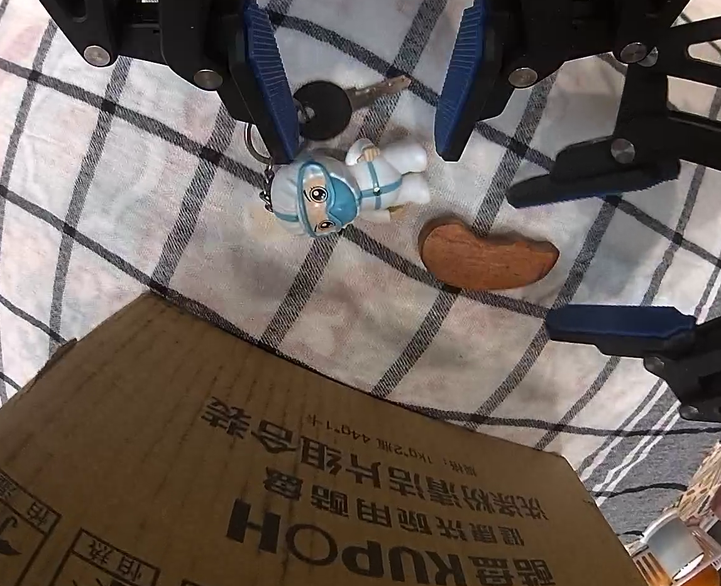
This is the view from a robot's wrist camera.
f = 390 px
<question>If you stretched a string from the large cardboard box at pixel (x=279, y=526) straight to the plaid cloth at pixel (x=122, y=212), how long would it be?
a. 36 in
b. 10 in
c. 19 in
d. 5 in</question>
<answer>d</answer>
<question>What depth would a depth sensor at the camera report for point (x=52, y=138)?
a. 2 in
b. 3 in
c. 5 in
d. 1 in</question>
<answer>c</answer>
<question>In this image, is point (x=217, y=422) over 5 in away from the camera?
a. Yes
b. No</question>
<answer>b</answer>
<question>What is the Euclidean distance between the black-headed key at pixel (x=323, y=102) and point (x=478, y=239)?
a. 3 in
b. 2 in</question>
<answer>a</answer>
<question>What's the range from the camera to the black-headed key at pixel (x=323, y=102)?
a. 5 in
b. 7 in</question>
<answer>a</answer>
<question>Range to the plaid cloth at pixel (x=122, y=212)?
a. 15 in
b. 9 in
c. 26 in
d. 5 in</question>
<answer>d</answer>
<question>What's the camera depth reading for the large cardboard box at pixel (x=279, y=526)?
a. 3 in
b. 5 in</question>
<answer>a</answer>
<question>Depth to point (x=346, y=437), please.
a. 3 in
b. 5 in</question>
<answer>b</answer>
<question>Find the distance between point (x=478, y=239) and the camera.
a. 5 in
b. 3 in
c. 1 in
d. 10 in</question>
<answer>a</answer>
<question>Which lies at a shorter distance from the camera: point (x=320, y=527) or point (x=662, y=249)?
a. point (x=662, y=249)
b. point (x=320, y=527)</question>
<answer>b</answer>
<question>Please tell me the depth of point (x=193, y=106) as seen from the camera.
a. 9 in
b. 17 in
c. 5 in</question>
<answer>c</answer>
